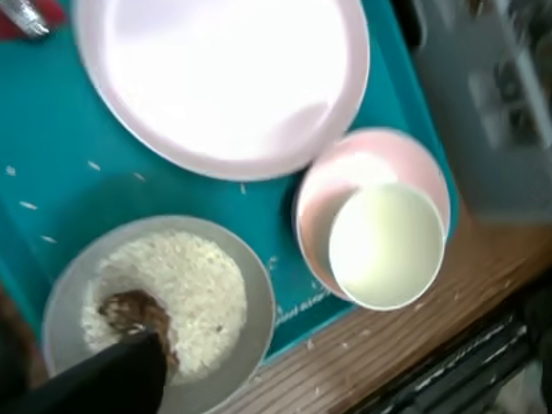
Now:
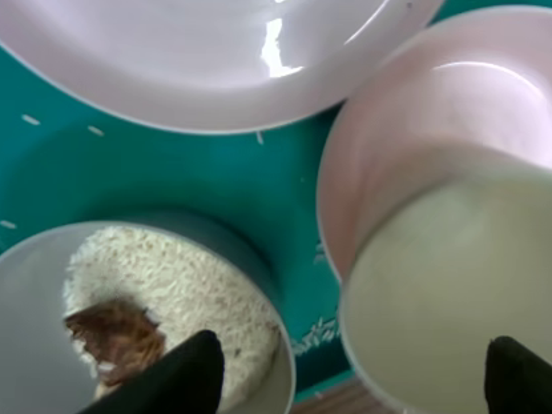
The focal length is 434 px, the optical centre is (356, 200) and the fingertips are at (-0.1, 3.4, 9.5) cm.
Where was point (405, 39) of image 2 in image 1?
[331, 139]
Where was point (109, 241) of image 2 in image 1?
[140, 247]
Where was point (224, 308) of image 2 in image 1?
[212, 297]
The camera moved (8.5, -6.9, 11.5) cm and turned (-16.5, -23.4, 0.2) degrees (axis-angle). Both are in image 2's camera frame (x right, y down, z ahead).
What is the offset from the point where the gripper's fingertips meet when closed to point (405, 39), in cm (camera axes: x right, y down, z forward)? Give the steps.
Match in image 1: (331, 139)
Lens distortion: small
With the camera's turn undone = (331, 139) rotated by (16.5, 23.4, -0.2) degrees = (522, -9)
Disparity in x = 522 - 405 = 117 px
Pixels from centre = 522 - 356 = 166 px
Depth = (focal length × move right - pixels from centre × move ahead) / disparity = (434 × 8.5 - 166 × 11.5) / 117 = (3689 - 1909) / 117 = 1780 / 117 = 15.2 cm
Right of the camera = (x - centre x) × depth / focal length = (405 - 356) × 15.2 / 434 = 1.7 cm
Down from the camera = (y - centre y) × depth / focal length = (39 - 200) × 15.2 / 434 = -5.6 cm
From the fingertips = (right, down, depth) - fingertips = (1.7, -5.6, 15.2) - (-0.1, 3.4, 9.5) = (1.8, -9.0, 5.7) cm
Between the fingers? no
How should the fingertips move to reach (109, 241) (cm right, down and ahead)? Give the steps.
Match in image 1: (140, 247)
Lens distortion: small
With the camera's turn undone = (140, 247) rotated by (16.5, 23.4, -0.2) degrees = (333, 121)
Disparity in x = 333 - 109 = 224 px
Pixels from centre = 333 - 356 = -23 px
Depth = (focal length × move right - pixels from centre × move ahead) / disparity = (434 × 8.5 - (-23) × 11.5) / 224 = (3689 - (-264.5)) / 224 = 3953.5 / 224 = 17.6 cm
Right of the camera = (x - centre x) × depth / focal length = (109 - 356) × 17.6 / 434 = -10.0 cm
Down from the camera = (y - centre y) × depth / focal length = (241 - 200) × 17.6 / 434 = 1.7 cm
From the fingertips = (right, down, depth) - fingertips = (-10.0, 1.7, 17.6) - (-0.1, 3.4, 9.5) = (-9.9, -1.7, 8.1) cm
Between the fingers? no
